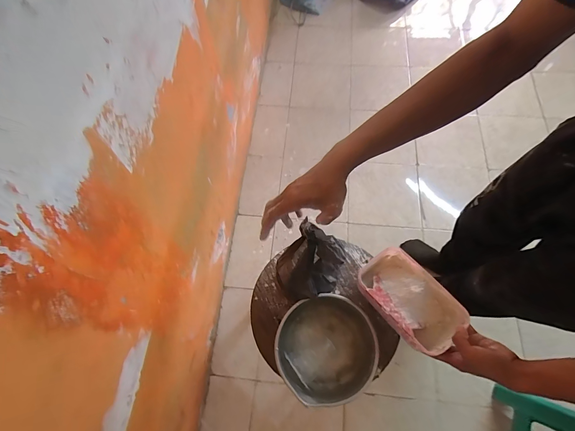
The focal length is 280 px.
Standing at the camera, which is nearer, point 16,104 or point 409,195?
point 16,104

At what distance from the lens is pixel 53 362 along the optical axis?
331 millimetres

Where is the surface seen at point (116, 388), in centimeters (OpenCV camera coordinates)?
(-28.3, 28.6, 46.4)

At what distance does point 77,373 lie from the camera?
1.233 ft

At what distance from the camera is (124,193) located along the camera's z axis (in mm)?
435

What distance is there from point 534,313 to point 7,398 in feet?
2.45

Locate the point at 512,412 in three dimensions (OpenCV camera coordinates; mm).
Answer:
(705, 619, 878)

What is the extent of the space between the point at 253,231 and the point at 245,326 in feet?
1.22

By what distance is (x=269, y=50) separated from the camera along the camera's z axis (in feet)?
5.09

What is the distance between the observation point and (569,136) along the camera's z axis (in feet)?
1.38

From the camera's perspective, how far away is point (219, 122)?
2.946ft

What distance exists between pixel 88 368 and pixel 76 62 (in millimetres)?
404

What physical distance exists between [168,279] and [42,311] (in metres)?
0.31

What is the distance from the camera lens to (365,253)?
0.66 m

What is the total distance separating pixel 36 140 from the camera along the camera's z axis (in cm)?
29.2

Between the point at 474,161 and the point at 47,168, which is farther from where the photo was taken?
the point at 474,161

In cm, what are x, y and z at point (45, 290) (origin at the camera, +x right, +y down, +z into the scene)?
(-27.3, 8.5, 31.6)

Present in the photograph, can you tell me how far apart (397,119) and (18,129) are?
425mm

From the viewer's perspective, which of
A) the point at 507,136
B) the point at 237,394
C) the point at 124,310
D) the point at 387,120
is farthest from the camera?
the point at 507,136

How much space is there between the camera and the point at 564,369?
0.37 m

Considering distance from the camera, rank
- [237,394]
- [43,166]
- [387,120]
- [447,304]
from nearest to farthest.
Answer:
[43,166]
[387,120]
[447,304]
[237,394]

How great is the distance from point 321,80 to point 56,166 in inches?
57.01

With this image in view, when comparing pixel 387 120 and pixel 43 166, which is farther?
pixel 387 120
